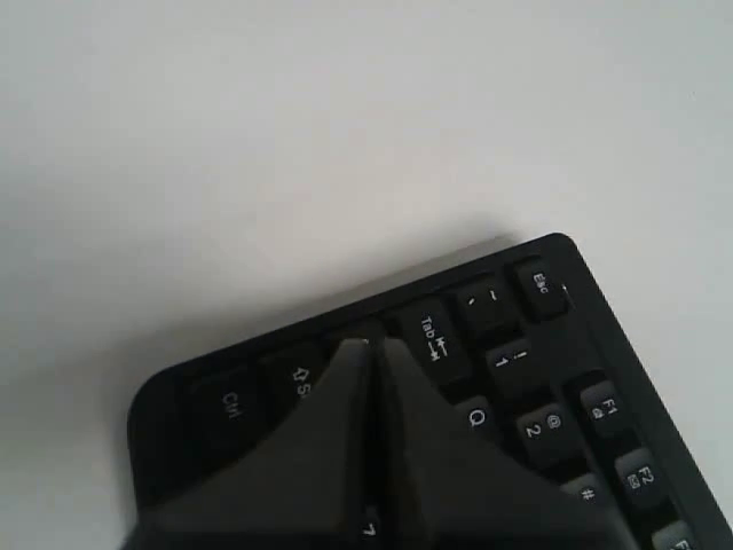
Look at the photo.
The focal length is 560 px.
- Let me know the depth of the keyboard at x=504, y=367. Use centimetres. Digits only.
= 15.8
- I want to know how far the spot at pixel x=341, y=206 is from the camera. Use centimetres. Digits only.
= 19.0
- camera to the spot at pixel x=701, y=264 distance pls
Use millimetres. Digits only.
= 205
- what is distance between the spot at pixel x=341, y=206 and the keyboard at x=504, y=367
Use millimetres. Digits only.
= 74
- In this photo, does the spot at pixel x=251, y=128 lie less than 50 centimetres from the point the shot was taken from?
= yes
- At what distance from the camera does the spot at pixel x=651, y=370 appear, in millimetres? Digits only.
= 186
